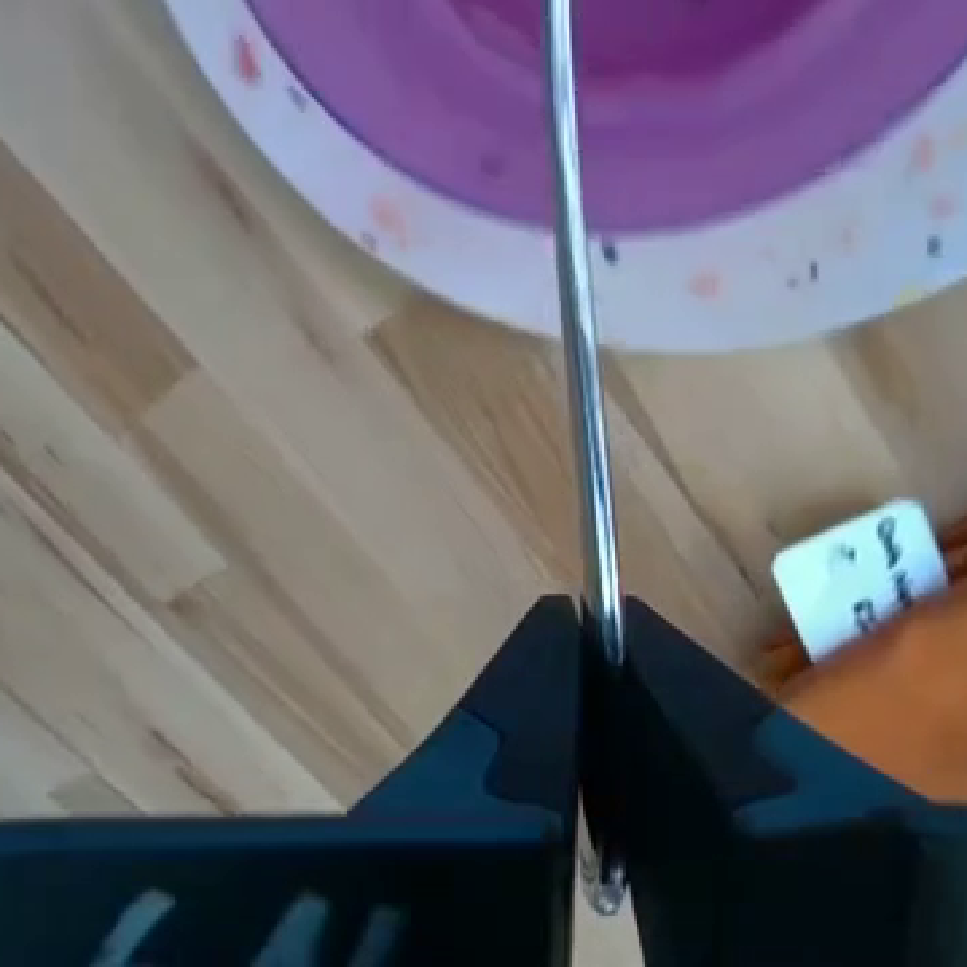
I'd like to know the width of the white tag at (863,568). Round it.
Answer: Approximately 4 centimeters.
